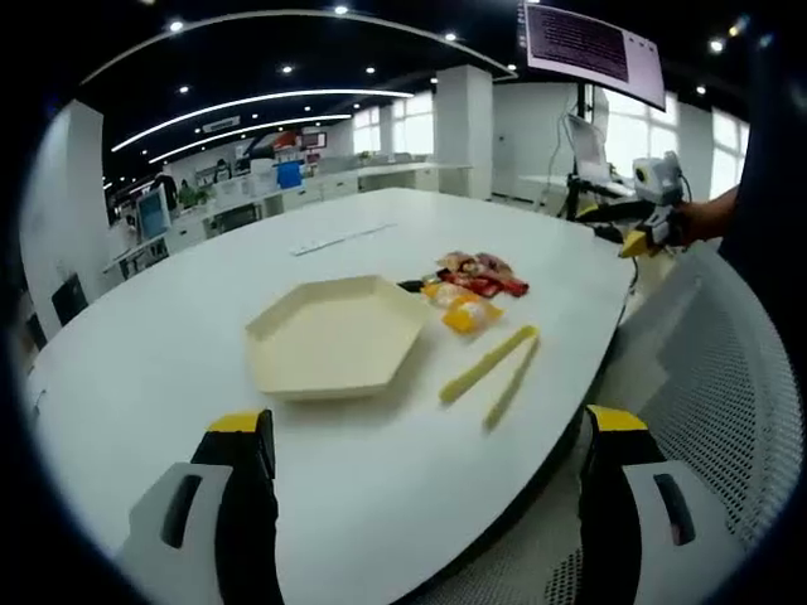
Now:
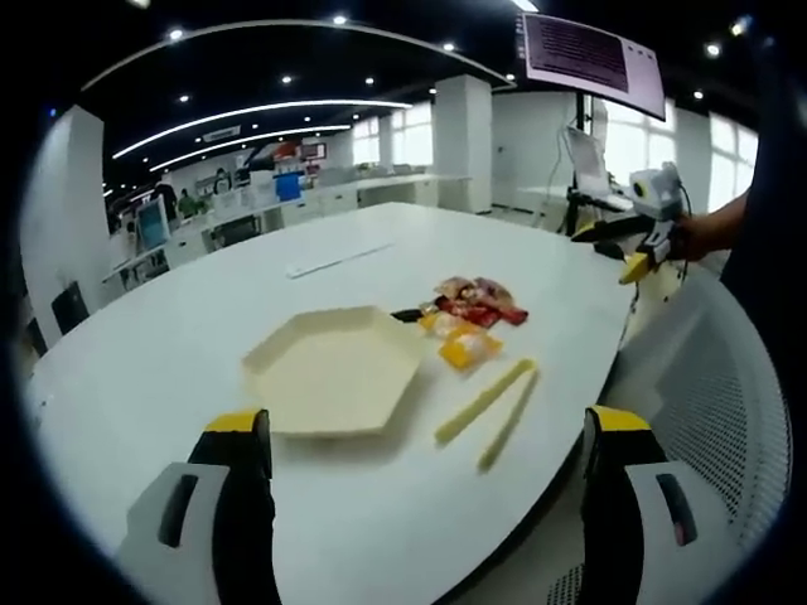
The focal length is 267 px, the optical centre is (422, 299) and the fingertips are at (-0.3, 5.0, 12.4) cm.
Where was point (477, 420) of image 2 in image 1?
[480, 381]
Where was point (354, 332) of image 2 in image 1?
[358, 299]
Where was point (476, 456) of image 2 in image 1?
[480, 416]
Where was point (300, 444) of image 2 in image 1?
[304, 406]
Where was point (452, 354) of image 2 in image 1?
[455, 320]
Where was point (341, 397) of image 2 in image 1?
[345, 359]
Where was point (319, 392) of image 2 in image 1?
[323, 355]
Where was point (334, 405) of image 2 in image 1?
[338, 366]
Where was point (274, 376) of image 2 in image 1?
[277, 342]
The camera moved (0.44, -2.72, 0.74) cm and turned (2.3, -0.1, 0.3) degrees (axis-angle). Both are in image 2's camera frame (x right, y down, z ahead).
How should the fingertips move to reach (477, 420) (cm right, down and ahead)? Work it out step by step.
Match in image 1: (480, 381)
Lens distortion: too large to triangulate
Depth by eye ≈ 23.2 cm
Right of the camera ≈ 5.2 cm
Down from the camera ≈ 11.5 cm
From the fingertips = (right, down, depth) - fingertips = (5.2, 11.5, 23.2) - (-0.3, 5.0, 12.4) = (5.5, 6.5, 10.8) cm
Between the fingers? no
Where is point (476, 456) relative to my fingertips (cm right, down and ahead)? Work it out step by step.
Match in image 1: (480, 416)
Lens distortion: too large to triangulate
Depth by eye ≈ 19.7 cm
Right of the camera ≈ 4.6 cm
Down from the camera ≈ 13.5 cm
From the fingertips = (right, down, depth) - fingertips = (4.6, 13.5, 19.7) - (-0.3, 5.0, 12.4) = (4.9, 8.5, 7.3) cm
Between the fingers? no
